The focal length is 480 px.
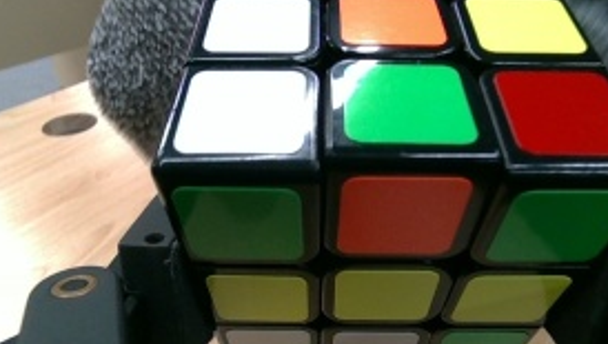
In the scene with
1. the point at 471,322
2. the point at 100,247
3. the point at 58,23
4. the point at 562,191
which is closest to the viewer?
the point at 562,191

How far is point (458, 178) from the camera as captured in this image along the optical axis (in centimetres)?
6.1

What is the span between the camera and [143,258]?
7.4 cm

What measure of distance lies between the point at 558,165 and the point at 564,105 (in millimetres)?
11

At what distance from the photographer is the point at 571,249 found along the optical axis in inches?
2.79

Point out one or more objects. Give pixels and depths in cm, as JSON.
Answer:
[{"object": "cube", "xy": [402, 154], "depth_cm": 6.0}]

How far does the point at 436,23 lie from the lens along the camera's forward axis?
76mm

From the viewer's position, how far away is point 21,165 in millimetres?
403

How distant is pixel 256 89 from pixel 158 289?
35 mm

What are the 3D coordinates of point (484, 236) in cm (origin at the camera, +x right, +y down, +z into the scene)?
(2.6, 0.9, 6.9)

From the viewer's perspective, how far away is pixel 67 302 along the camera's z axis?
0.221ft

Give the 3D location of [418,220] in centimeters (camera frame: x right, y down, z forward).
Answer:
(1.6, 0.7, 6.7)

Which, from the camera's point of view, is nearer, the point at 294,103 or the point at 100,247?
the point at 294,103

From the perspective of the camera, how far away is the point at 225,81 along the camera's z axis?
6.8 cm

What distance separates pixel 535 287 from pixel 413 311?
2.1cm

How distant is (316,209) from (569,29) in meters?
0.049

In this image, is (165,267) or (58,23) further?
(58,23)

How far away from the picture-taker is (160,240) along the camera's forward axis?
0.077m
